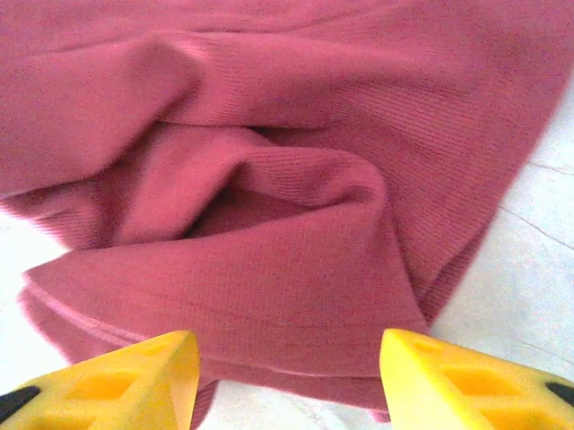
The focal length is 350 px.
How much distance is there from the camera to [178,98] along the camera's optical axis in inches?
5.52

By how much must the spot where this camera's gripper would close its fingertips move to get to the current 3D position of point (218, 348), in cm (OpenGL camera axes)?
(-2.3, -0.9, -2.3)

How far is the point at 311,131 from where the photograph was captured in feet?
0.487

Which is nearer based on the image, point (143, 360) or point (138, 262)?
point (143, 360)

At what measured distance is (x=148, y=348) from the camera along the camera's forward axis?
8.0cm

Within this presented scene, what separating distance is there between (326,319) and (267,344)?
0.83 inches

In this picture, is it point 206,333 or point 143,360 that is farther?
point 206,333

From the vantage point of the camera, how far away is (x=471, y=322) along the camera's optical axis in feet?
0.413

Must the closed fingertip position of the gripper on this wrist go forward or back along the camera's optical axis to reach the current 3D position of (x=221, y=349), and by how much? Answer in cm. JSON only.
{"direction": "forward", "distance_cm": 2.3}

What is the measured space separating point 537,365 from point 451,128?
0.284 ft

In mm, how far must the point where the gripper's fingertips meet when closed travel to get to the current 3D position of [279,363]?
27

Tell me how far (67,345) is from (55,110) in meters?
0.095

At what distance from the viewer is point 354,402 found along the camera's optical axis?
0.122m

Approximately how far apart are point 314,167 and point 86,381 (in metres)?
0.093

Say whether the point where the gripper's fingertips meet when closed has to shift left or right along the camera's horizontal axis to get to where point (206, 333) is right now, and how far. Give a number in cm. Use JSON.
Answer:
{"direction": "left", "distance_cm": 2.7}

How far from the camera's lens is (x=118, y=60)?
136 mm

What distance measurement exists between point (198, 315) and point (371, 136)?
94 mm

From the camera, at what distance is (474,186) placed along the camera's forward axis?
126 mm

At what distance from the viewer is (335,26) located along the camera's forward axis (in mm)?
148

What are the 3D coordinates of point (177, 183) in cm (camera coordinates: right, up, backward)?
(-4.1, 1.3, -13.7)

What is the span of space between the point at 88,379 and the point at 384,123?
125 millimetres

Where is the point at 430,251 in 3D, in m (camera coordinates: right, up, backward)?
(0.055, -0.013, -0.131)

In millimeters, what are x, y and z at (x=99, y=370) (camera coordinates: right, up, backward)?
(-37, -31, -71)

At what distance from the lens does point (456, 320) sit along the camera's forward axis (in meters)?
0.128

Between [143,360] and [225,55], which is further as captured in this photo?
[225,55]
